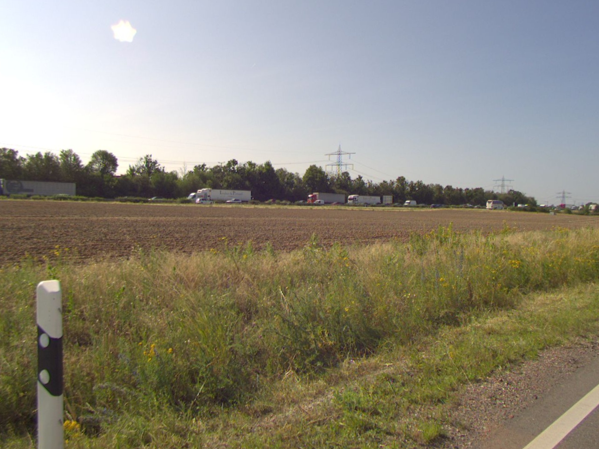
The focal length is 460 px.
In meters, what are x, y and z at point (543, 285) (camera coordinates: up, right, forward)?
(-1.18, 4.91, 9.71)

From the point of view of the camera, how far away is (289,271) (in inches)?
276

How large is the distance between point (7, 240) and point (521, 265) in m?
11.6

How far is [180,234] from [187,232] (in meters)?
1.16

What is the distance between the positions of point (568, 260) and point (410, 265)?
210 inches

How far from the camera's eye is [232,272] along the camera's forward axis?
7003mm

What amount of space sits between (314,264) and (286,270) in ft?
2.65

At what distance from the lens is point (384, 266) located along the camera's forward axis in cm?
767

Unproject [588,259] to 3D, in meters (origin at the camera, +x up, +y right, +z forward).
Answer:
(-0.82, 7.22, 12.15)

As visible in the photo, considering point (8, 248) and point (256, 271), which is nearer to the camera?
point (256, 271)

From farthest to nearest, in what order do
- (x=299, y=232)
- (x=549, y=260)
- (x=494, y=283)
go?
(x=299, y=232)
(x=549, y=260)
(x=494, y=283)

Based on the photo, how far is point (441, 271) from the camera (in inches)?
322

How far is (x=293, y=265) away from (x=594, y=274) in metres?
8.35

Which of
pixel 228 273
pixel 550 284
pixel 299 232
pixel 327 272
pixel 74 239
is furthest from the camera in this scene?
pixel 299 232

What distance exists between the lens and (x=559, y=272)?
11121 millimetres

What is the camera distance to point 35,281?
208 inches

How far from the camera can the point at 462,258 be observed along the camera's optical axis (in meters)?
8.69

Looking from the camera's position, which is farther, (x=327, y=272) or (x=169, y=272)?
(x=327, y=272)

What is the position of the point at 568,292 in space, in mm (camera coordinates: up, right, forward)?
(-1166, 4769, 8618)

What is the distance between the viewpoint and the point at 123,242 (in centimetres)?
1173

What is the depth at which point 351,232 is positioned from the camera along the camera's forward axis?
18644 mm

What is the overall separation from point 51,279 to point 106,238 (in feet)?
24.5

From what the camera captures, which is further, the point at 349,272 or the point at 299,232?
the point at 299,232
